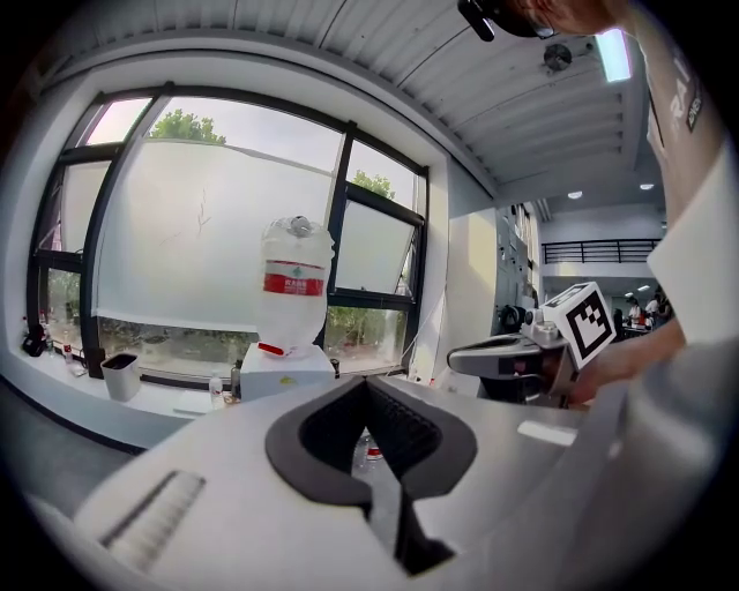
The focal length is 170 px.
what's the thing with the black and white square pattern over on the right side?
a white cube with a fiducial marker
Of the point at (298, 163) and the dispenser at (283, 373), which lies nearer to the camera?
The dispenser at (283, 373)
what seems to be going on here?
someone seems to be using a hand-held gripper, with its jaws near a bottle.
Which one's further back, the point at (238, 218) or the point at (439, 188)?
The point at (439, 188)
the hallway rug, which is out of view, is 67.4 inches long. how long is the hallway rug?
the hallway rug is 67.4 inches long.
I'd like the distance from the camera to the point at (372, 262). (Unit: cm)
147.9 centimetres
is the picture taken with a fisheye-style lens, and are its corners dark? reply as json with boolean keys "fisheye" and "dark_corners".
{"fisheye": true, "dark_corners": true}
